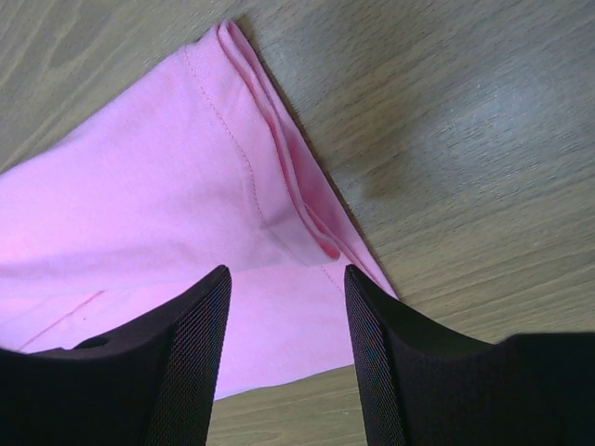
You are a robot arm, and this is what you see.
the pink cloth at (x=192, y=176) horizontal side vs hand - Left.
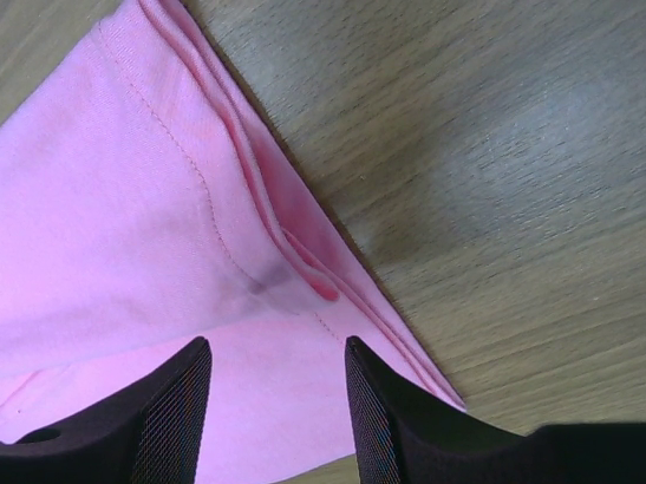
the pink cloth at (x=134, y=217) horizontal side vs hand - Left.
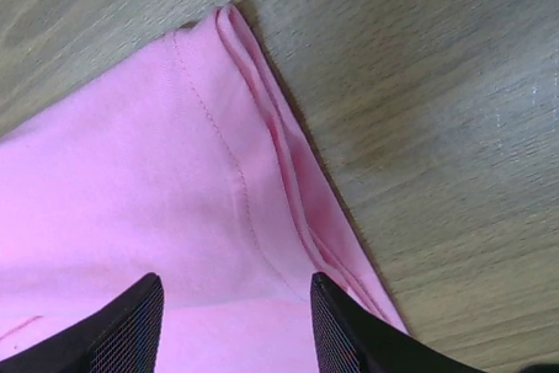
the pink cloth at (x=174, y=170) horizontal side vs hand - Left.
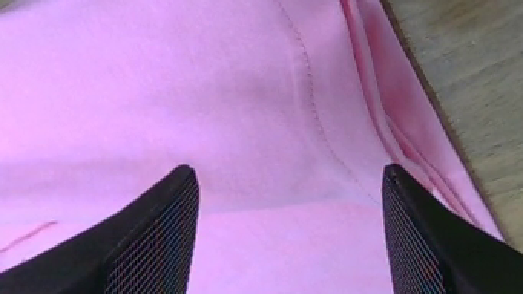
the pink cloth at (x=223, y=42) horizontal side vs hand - Left.
